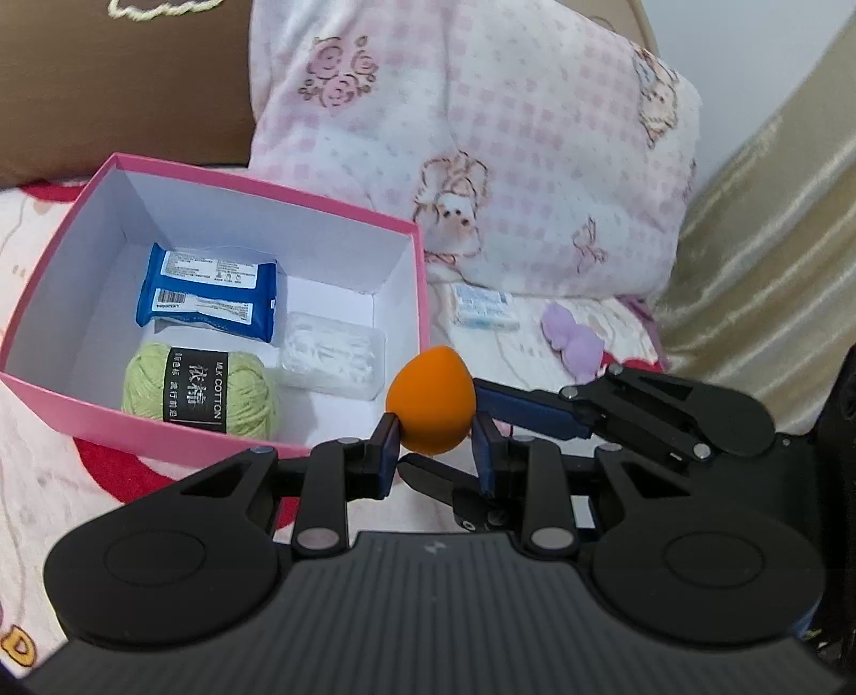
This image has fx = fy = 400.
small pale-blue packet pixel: (486, 308)
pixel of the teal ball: no teal ball visible
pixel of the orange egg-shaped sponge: (431, 407)
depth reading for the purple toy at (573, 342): 18.2 inches
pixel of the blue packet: (208, 292)
